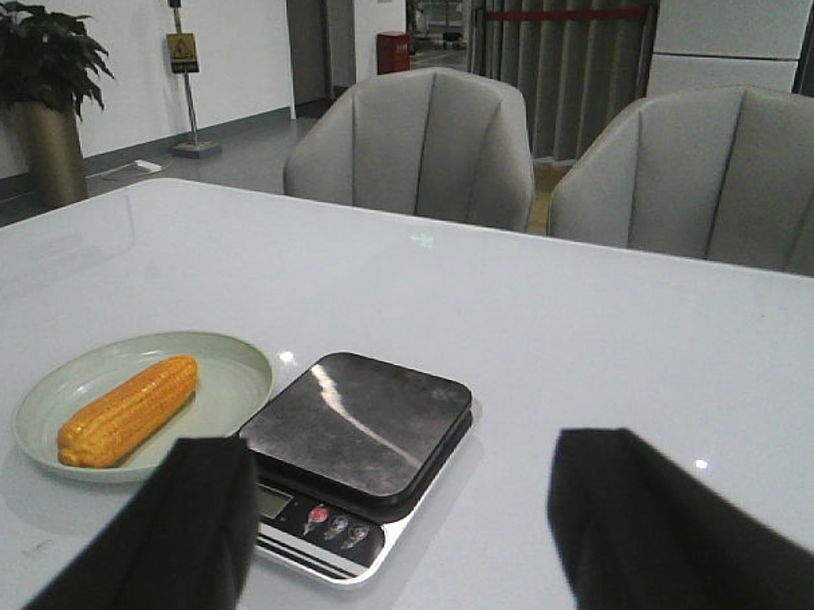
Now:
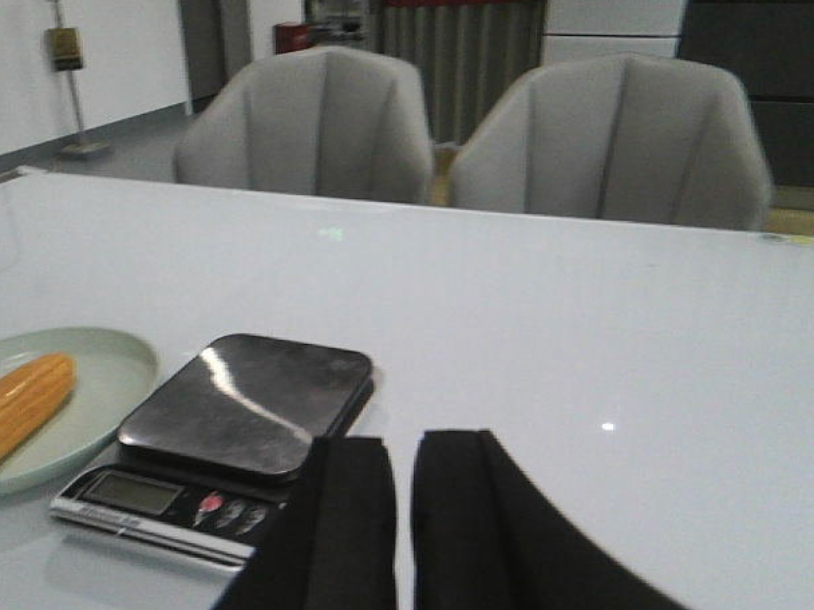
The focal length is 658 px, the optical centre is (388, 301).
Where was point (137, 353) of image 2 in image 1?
[253, 362]
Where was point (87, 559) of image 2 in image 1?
hidden
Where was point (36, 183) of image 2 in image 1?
[155, 187]
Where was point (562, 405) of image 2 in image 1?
hidden
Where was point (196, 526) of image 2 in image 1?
[304, 535]
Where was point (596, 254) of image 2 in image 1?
[701, 297]
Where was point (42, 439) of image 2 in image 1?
[168, 435]
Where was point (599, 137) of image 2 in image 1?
[710, 171]
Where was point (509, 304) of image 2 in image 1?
[607, 342]
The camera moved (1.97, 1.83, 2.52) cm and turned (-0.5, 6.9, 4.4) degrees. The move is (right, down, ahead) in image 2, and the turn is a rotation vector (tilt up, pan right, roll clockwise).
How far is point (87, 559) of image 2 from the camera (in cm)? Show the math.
In image 1: hidden, so can't triangulate
Estimated depth ≈ 38.2 cm
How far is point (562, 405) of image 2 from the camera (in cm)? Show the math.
In image 1: hidden, so can't triangulate
Estimated depth ≈ 50.1 cm
